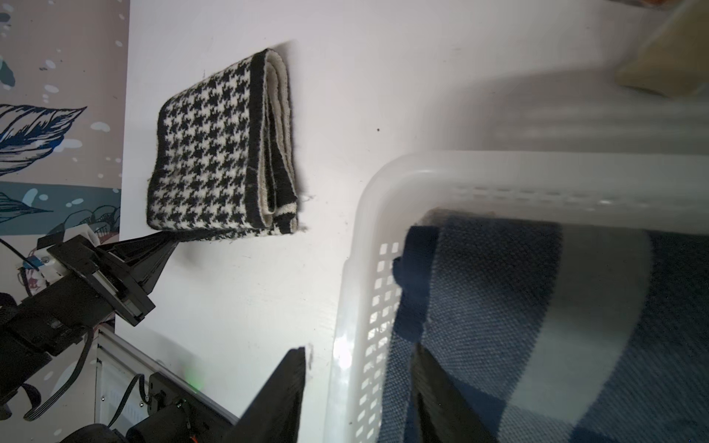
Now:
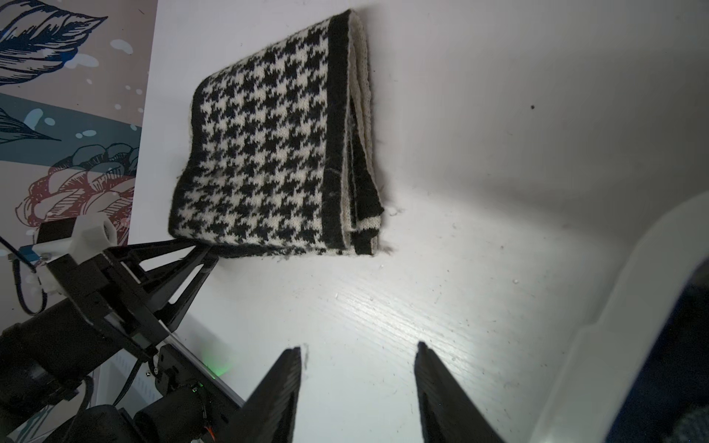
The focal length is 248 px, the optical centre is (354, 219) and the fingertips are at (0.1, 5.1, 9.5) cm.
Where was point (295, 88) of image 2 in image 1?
[229, 107]
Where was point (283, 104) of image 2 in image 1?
[221, 119]
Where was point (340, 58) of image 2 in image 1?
[257, 86]
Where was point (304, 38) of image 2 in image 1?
[235, 70]
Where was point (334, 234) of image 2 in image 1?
[254, 216]
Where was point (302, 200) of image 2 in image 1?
[233, 191]
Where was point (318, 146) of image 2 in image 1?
[244, 150]
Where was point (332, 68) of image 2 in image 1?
[251, 92]
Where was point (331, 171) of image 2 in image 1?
[249, 168]
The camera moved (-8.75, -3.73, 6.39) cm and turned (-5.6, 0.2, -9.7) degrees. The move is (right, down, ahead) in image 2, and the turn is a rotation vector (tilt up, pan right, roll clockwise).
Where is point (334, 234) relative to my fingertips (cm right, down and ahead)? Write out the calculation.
Match in image 1: (254, 216)
Lens distortion: small
Corrected for the turn = (254, 216) rotated by (5.6, -0.2, 9.7) degrees = (256, 175)
Shift in x = 256 − 334 = -78 px
Pixels from centre = 256 − 354 = -98 px
Depth = (focal length × move right − pixels from centre × move ahead) ÷ shift = (248 × (-8.75) − (-98) × 6.39) ÷ (-78) = (-2170 − (-626.22)) ÷ (-78) = -1543.78 ÷ (-78) = 19.8 cm
Right of the camera = (x − centre x) × depth ÷ focal length = (334 − 354) × 19.8 ÷ 248 = -1.6 cm
Down from the camera = (y − centre y) × depth ÷ focal length = (234 − 219) × 19.8 ÷ 248 = 1.2 cm
Offset = (right, down, depth) − fingertips = (-1.6, 1.2, 19.8) − (0.1, 5.1, 9.5) = (-1.7, -3.9, 10.3) cm
Between the fingers? no
